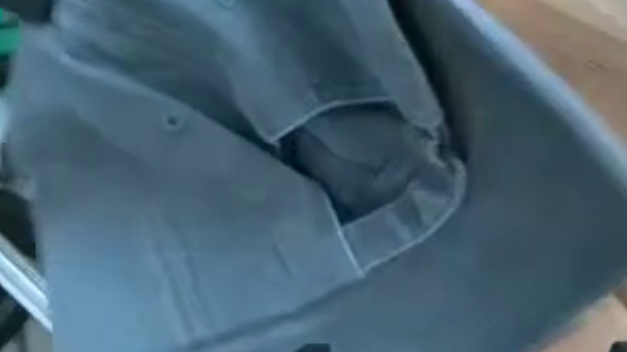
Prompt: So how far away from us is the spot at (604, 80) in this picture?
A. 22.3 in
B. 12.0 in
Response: B.

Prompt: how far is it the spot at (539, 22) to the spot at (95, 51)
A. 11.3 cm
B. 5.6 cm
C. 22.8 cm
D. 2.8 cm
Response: C.

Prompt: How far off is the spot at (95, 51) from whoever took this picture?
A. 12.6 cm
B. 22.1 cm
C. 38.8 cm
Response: B.

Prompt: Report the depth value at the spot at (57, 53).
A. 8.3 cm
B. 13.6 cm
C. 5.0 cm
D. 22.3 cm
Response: D.

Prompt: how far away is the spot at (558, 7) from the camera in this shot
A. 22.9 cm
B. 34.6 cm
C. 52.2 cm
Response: B.

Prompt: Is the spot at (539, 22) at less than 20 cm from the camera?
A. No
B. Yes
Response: A.

